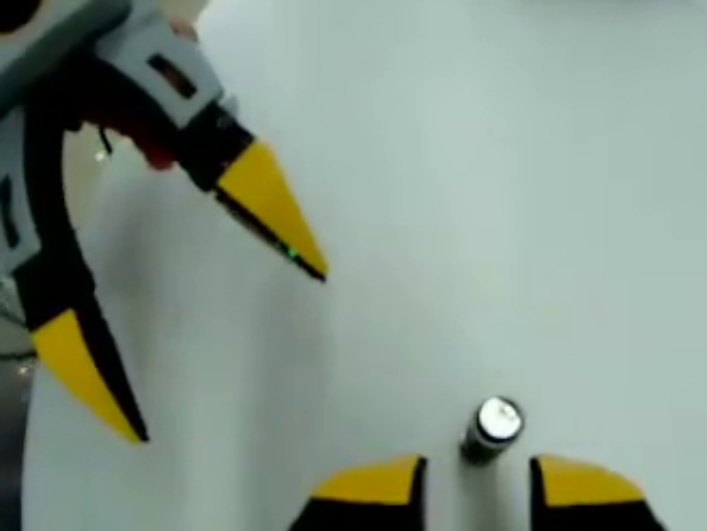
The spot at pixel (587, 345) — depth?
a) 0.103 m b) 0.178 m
b)

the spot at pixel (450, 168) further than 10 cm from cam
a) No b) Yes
b)

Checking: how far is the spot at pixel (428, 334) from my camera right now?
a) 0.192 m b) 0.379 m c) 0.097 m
a)

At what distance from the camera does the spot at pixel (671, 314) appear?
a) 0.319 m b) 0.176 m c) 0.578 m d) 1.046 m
b)

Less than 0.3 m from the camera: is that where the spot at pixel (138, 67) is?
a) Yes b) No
a)

